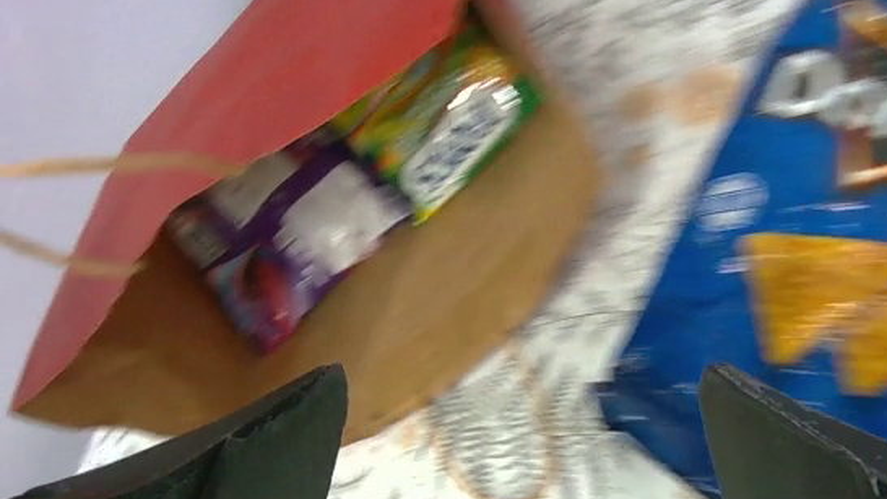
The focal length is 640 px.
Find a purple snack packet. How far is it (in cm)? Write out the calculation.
Position in the image: (280, 229)
Edge pixels: (216, 289), (352, 152)
Size in the image = sqrt((352 - 216)^2 + (289 - 152)^2) = 193 px
Physical size: about 14.4 cm
Distance = focal length * physical size / size in the image = 640 * 14.4 / 193 = 47.8 cm
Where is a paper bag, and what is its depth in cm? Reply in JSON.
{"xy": [142, 351], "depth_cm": 40.0}
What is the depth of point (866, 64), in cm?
30.0
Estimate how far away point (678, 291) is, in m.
0.33
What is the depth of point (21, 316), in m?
0.58
